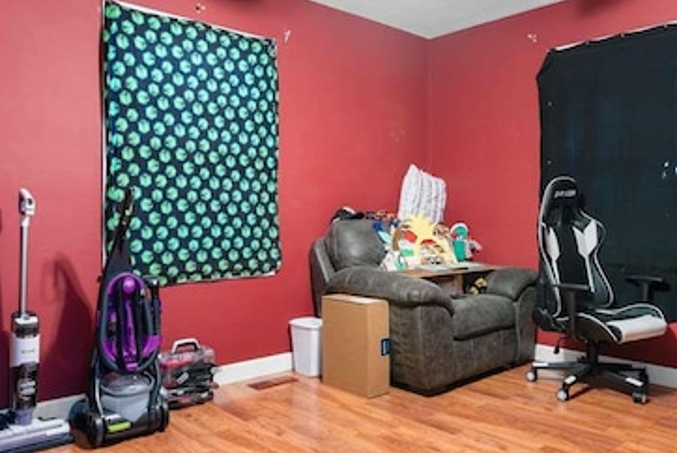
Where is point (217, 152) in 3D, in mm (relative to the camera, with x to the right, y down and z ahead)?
(-718, -451, 3607)

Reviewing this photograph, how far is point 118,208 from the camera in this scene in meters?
3.27

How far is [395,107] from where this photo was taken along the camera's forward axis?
182 inches

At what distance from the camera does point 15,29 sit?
2976 millimetres

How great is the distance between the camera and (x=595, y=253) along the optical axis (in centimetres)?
336

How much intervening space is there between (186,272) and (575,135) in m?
2.65

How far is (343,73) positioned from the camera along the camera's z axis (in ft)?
14.0

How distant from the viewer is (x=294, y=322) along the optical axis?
12.8 ft

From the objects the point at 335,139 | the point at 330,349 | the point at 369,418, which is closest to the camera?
the point at 369,418

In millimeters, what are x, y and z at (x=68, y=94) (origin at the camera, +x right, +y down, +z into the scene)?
(-1381, -685, 3141)

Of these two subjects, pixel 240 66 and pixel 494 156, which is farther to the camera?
pixel 494 156

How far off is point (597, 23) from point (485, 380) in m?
2.46

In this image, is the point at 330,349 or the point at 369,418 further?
the point at 330,349

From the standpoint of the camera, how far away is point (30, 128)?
303 cm

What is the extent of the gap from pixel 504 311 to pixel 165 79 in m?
2.51

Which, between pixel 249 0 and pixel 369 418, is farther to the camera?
pixel 249 0

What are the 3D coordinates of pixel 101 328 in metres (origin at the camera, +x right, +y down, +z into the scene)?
(-1.08, 0.47, 2.82)

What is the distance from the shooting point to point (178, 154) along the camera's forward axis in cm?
345

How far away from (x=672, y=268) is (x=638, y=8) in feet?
5.42

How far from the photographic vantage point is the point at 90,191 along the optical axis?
3.22 metres

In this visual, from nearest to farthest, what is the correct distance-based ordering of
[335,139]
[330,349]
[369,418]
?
[369,418], [330,349], [335,139]

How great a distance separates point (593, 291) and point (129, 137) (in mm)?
2763

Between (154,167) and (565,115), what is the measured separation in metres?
2.66
